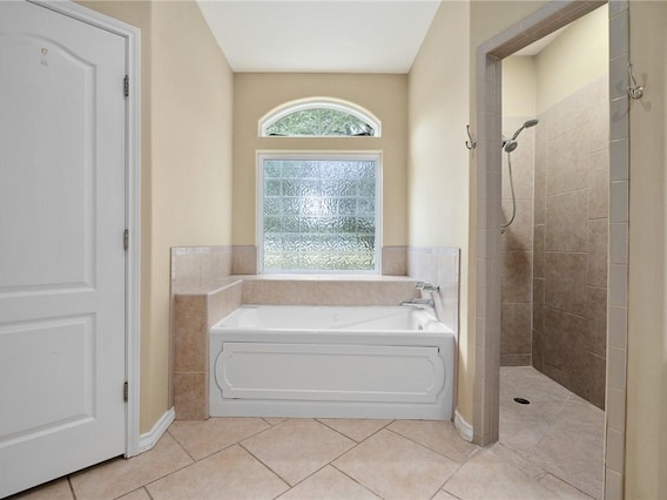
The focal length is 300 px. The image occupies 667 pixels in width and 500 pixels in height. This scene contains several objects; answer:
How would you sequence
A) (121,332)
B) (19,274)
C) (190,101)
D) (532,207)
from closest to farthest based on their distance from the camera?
(19,274)
(121,332)
(190,101)
(532,207)

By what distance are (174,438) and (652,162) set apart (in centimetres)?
236

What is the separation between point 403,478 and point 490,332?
0.80 meters

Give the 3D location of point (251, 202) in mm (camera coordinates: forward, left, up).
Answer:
(2930, 791, 458)

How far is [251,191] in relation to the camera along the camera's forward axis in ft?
9.60

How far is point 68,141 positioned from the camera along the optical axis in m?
1.33

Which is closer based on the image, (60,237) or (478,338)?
(60,237)

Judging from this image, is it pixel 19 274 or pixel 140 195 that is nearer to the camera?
pixel 19 274

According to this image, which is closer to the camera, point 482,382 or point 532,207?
point 482,382

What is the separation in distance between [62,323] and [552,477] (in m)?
2.31

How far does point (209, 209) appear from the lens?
7.64 feet

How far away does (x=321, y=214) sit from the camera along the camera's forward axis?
3032 mm

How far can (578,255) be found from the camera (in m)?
2.22

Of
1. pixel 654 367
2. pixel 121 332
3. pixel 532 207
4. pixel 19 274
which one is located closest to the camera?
pixel 654 367

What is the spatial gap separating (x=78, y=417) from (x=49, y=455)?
0.16 m

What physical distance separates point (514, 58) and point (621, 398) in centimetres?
263

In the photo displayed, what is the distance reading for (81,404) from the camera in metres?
1.38

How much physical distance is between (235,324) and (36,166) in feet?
4.36

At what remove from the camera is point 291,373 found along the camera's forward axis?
6.03ft

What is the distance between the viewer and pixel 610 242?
1089 millimetres

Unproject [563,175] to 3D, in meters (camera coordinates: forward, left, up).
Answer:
(2.32, -1.73, 0.56)

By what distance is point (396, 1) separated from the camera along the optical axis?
204cm

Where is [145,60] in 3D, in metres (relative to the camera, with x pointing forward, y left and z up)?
(1.53, 0.96, 0.96)
